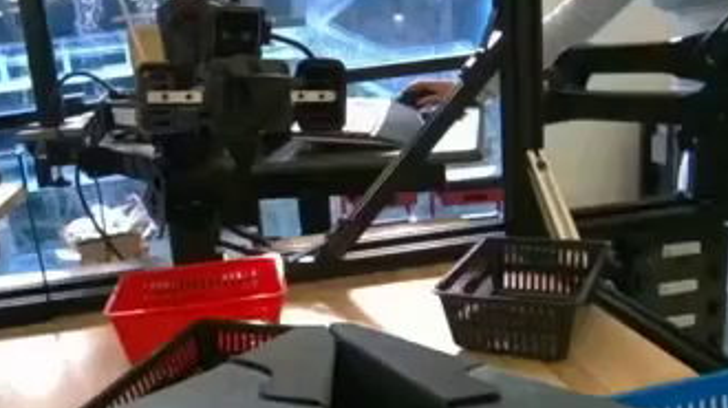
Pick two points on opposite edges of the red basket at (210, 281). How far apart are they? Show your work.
True size ~ 16.2 cm
Opposite edges: (113, 324), (282, 273)
Size in pixels = sqrt((282 - 113)**2 + (324 - 273)**2) = 177 px
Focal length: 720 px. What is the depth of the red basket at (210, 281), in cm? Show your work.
Distance from the camera = focal length * true size / size in pixels = 720 * 16.2 / 177 = 65.9 cm
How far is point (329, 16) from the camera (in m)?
3.64
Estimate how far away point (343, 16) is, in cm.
365.0
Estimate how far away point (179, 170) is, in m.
0.74
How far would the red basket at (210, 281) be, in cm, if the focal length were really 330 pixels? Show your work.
Distance from the camera = focal length * true size / size in pixels = 330 * 16.2 / 177 = 30.2 cm
